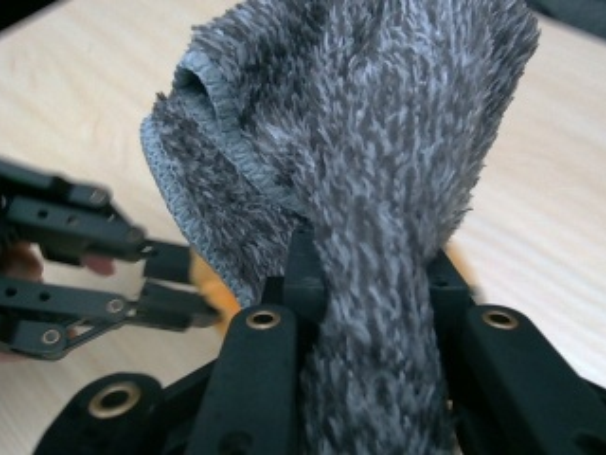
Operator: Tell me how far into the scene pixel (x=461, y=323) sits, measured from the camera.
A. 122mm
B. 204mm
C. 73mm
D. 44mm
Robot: C. 73mm
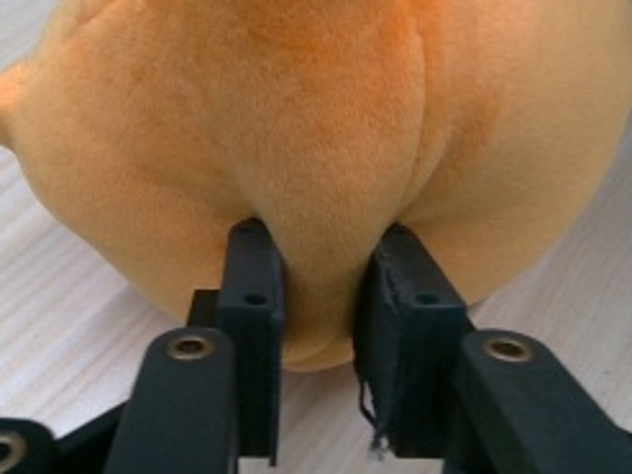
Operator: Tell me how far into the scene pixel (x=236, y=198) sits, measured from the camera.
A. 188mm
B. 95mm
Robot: B. 95mm
